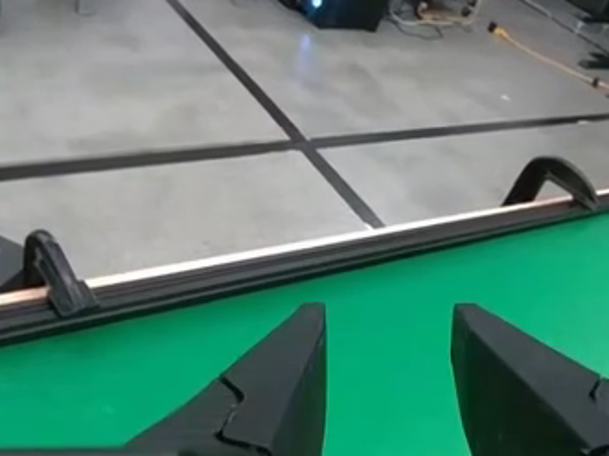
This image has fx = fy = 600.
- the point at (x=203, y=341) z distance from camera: 0.42 m
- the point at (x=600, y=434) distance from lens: 0.06 m
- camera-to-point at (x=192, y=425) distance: 0.06 m
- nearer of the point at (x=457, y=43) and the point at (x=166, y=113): the point at (x=166, y=113)
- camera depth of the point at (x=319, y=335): 0.09 m
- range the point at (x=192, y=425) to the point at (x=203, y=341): 0.36 m
